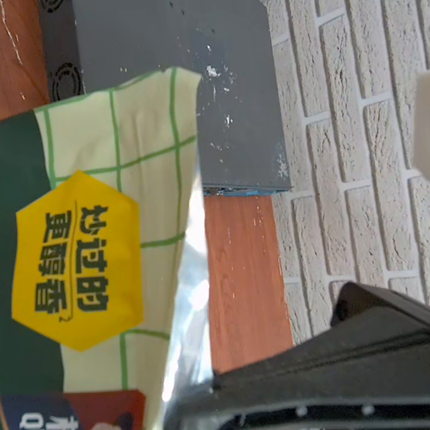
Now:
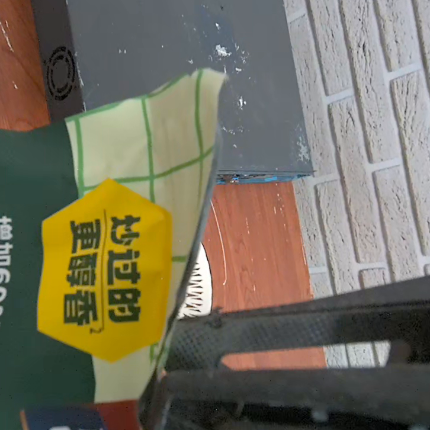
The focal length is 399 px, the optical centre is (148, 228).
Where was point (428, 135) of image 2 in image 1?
[396, 160]
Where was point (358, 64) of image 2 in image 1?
[335, 89]
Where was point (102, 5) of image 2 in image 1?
[106, 26]
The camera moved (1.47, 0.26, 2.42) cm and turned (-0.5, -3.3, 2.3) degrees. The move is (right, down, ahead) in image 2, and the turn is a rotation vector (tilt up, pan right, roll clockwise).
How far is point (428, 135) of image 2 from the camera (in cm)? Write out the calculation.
Match in image 1: (396, 160)
Lens distortion: small, but non-square pixels can throw off triangulation
Estimated depth ≈ 57.4 cm
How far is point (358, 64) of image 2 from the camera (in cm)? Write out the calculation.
Match in image 1: (335, 89)
Lens distortion: small, but non-square pixels can throw off triangulation
Estimated depth ≈ 62.0 cm
